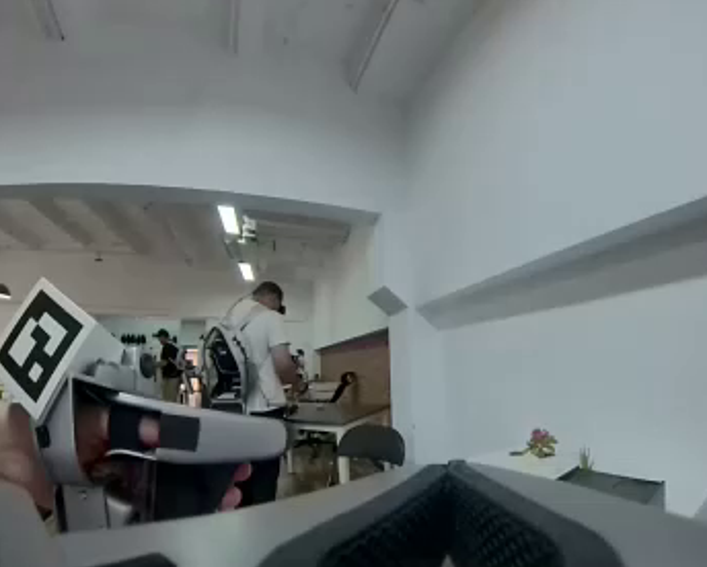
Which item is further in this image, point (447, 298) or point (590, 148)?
point (447, 298)

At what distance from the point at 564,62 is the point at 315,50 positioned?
191.1 centimetres

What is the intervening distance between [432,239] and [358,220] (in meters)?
0.675

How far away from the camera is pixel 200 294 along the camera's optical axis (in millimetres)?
5469

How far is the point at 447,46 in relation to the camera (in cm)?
167.6

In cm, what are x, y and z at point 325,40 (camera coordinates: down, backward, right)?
(-172.1, -200.4, -29.0)

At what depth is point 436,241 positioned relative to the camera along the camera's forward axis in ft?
5.258

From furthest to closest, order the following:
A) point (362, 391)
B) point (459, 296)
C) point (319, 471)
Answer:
point (362, 391) → point (319, 471) → point (459, 296)

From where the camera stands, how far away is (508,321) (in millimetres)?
1196

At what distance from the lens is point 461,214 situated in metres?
1.371

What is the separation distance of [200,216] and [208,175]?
2942 mm

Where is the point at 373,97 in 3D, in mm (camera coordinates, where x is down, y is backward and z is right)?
(-1405, -2224, 86)

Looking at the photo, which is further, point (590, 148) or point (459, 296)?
point (459, 296)

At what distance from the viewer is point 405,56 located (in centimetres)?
186.0

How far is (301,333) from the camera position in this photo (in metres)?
5.536

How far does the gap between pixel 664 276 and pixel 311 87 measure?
7.754 ft

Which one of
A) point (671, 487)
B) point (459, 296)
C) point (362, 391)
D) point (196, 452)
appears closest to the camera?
point (196, 452)

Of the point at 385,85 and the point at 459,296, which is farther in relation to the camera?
the point at 385,85

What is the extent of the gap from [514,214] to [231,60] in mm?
2222

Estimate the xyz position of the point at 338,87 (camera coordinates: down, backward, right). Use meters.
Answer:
(-1.433, -2.170, -0.174)

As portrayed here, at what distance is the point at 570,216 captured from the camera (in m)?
0.748

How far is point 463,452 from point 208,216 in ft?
14.390

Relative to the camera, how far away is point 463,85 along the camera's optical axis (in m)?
1.437
